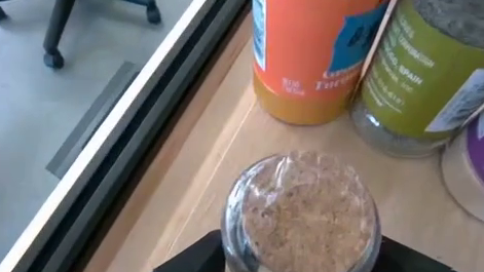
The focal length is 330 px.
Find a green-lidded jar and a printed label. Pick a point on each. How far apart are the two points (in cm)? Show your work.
Green-lidded jar: at (457, 43), depth ≈ 9.2 cm
Printed label: at (435, 76), depth ≈ 10.4 cm
Offset across the image ≈ 0.5 cm
Depth offset = 10.4 − 9.2 = 1.2 cm
Total distance = √(offset across the image² + depth offset²) = √(0.5² + 1.2²) = 1.3 cm
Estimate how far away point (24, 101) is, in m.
1.160
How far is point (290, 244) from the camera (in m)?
0.073
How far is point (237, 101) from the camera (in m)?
0.189
